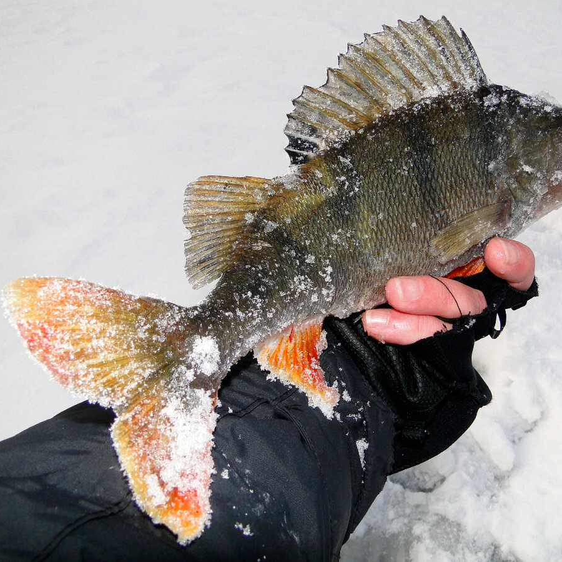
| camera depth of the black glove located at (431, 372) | 0.255 m |
